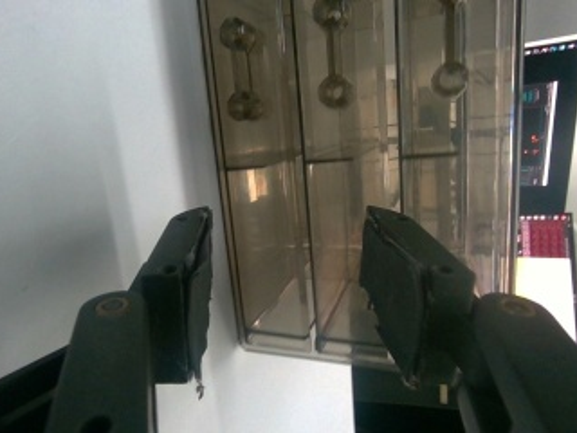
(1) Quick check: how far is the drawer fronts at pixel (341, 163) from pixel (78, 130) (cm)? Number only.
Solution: 8.5
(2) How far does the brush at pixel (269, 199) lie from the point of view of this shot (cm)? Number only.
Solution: not in this picture
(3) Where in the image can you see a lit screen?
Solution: (545, 136)
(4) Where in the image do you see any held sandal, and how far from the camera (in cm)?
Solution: no held sandal in this image
